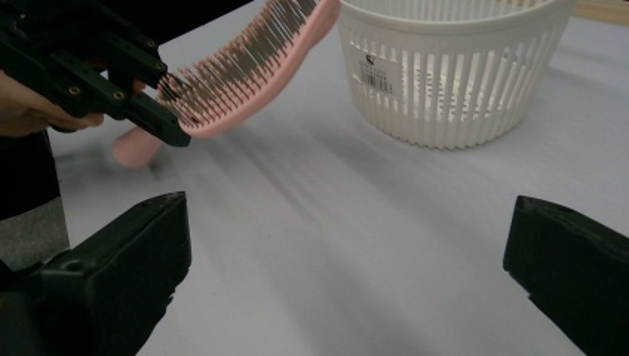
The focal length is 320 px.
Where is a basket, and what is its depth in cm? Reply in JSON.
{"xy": [453, 70], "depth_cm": 18.8}
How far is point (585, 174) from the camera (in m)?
0.207
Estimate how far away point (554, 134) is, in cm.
23.1
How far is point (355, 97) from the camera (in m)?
0.277
